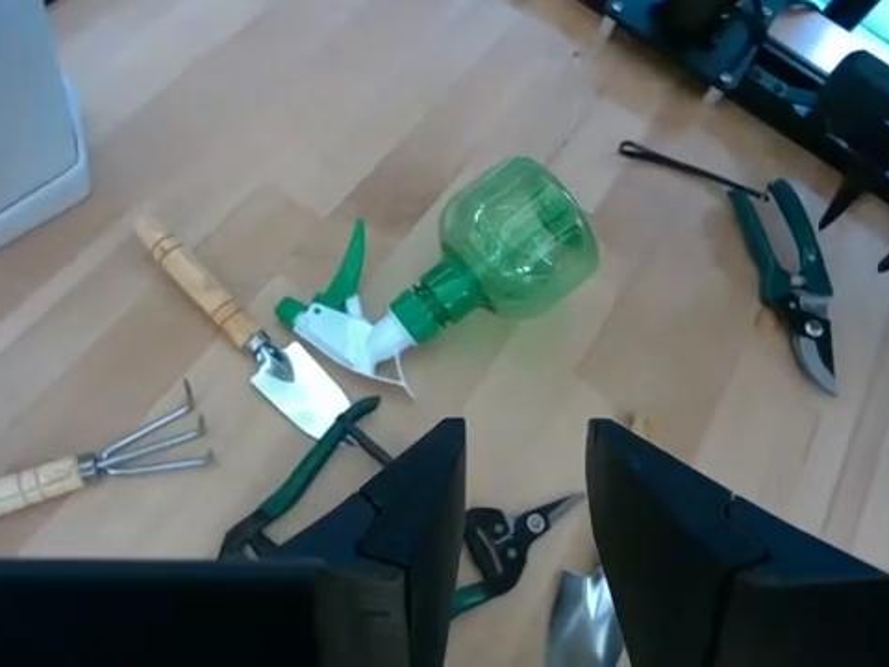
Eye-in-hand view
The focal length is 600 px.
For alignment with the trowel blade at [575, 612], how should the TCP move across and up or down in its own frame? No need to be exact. Right by 2 inches; down by 8 inches.
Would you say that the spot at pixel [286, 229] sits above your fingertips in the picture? Yes.
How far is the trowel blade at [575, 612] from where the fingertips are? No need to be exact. 10 inches.
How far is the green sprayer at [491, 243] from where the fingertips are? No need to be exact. 9 inches.
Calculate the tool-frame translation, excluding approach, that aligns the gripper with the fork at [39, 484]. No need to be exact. Left by 9 inches; down by 4 inches.
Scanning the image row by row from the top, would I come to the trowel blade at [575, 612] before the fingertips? No.
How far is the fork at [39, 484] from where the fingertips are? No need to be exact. 11 inches.
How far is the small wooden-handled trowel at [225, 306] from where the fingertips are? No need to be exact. 11 inches.
